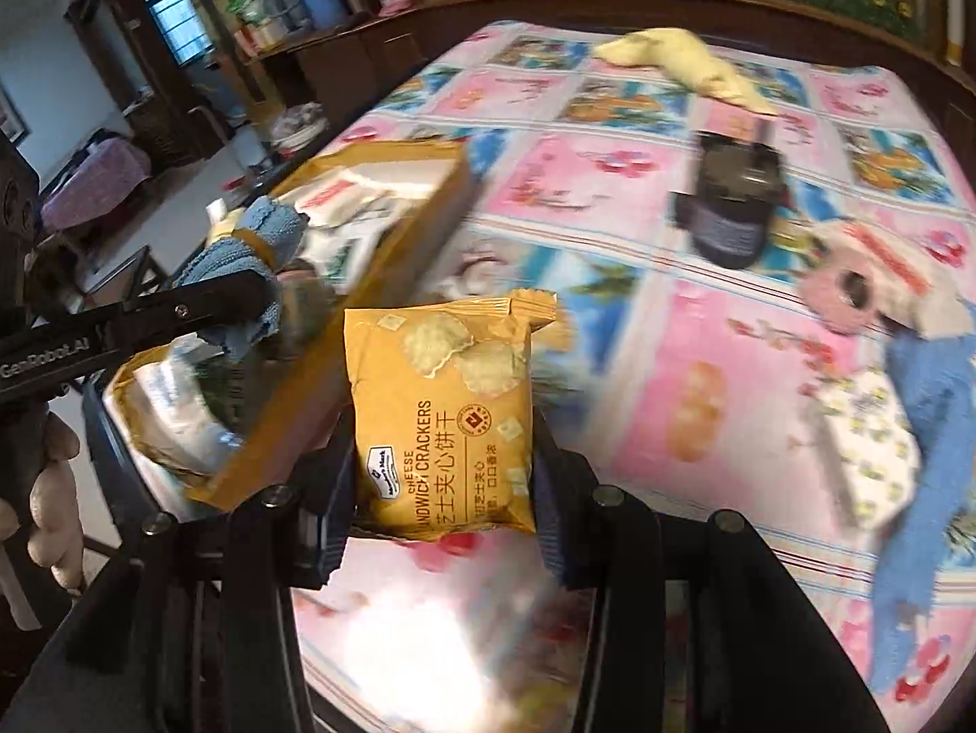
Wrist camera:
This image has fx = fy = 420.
Q1. How much distance separates the camera from the cracker packet?
1) 47.5 centimeters 2) 21.7 centimeters 3) 4.5 centimeters 4) 9.9 centimeters
A1. 4) 9.9 centimeters

Q2. Planning a pinch grasp: is the cracker packet narrower than the 1.8 centimeters finger gap?
1) Yes 2) No
A2. 2) No

